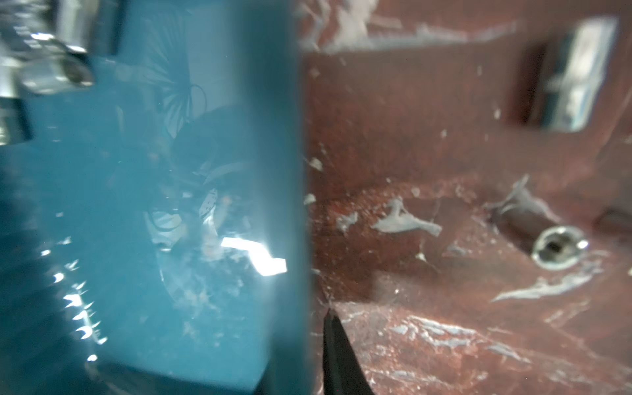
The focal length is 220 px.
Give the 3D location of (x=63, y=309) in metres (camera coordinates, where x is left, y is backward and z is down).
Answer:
(0.141, -0.126, 0.062)

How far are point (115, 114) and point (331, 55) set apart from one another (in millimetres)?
92

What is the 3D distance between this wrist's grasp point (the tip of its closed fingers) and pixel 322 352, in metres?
0.03

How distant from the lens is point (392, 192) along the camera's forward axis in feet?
0.29

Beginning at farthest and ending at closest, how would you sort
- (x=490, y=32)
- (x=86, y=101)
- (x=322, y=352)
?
1. (x=322, y=352)
2. (x=86, y=101)
3. (x=490, y=32)

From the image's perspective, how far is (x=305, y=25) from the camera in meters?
0.08

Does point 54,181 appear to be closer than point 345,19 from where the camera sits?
No

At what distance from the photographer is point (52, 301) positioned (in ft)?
0.40

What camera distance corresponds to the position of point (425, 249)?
0.09m

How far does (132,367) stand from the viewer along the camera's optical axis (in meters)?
0.14

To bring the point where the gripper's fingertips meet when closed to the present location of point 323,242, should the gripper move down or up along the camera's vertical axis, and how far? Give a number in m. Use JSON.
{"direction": "up", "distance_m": 0.031}

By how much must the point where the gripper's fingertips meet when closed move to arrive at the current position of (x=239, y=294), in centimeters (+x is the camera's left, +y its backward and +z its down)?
(3.6, -1.5, -0.4)

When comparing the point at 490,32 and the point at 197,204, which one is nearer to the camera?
the point at 490,32

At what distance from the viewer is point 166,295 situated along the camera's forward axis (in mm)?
117

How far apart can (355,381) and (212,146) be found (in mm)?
89

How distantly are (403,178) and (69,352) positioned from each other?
20.4cm

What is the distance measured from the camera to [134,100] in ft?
0.30

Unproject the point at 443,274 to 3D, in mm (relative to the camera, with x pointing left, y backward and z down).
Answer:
(-56, -94, 31)

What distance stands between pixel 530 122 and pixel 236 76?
10.1 cm

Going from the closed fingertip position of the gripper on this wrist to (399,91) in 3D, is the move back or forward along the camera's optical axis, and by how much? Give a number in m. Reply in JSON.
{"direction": "back", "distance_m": 0.018}

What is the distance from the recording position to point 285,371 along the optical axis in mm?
64

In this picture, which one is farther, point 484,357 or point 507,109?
point 484,357

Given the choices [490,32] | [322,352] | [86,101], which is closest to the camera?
[490,32]

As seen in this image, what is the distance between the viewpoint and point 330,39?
76 mm

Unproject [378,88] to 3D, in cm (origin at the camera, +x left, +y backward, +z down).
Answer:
(-2.4, -7.8, -3.5)

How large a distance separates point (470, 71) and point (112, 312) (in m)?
0.20

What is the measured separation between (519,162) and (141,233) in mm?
162
